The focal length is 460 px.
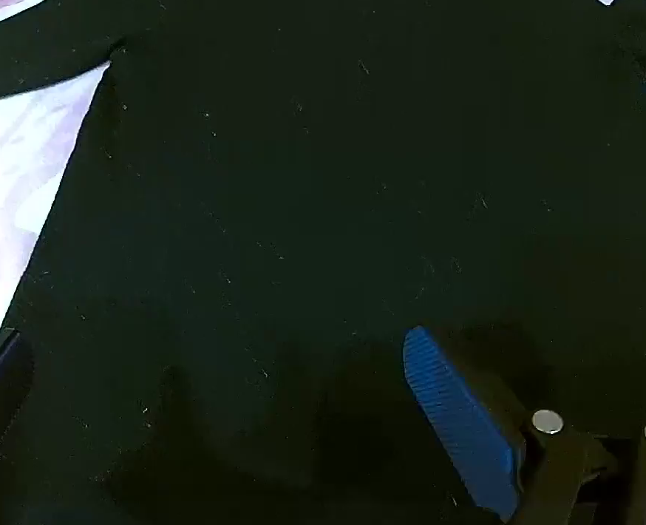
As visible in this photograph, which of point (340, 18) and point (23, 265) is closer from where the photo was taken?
point (23, 265)

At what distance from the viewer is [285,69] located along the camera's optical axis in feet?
0.89

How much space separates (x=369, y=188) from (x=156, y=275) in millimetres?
114

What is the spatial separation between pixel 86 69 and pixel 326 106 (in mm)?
188

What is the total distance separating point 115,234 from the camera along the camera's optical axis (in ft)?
0.71

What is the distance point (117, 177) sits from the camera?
0.765 ft

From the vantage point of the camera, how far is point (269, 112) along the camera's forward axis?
0.831 feet

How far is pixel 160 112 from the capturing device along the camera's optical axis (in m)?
0.25

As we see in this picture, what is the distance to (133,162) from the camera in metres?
0.24

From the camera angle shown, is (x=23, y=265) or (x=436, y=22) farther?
(x=436, y=22)

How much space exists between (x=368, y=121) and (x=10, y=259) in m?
0.23

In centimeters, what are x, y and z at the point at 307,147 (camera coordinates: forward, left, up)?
(24.1, 0.8, 6.2)

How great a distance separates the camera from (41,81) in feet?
0.90

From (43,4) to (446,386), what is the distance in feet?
1.46

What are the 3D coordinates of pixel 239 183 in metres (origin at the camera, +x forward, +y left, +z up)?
(0.230, 0.043, 0.041)

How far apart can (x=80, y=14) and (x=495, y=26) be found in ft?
1.13

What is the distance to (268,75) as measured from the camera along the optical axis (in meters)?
0.27

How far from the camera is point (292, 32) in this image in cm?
28.9

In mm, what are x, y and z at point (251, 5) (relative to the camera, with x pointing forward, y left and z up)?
(306, 48, 197)

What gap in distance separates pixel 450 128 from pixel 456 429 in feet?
0.65
